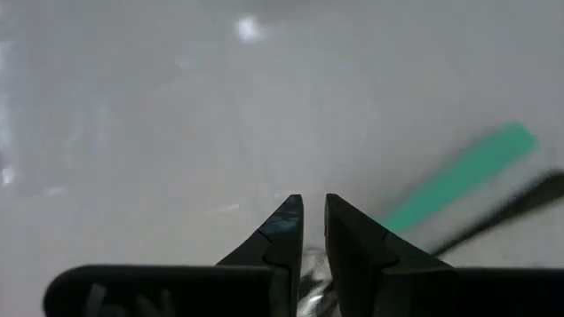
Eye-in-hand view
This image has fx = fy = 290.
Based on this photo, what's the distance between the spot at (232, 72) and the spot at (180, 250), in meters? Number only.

0.14

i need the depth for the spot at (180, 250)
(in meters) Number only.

0.21

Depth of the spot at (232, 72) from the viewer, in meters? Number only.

0.22

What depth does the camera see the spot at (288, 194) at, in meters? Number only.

0.20

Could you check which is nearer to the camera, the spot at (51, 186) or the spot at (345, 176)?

spot at (345, 176)

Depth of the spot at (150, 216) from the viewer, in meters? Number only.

0.22

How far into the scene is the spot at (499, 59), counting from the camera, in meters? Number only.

0.18

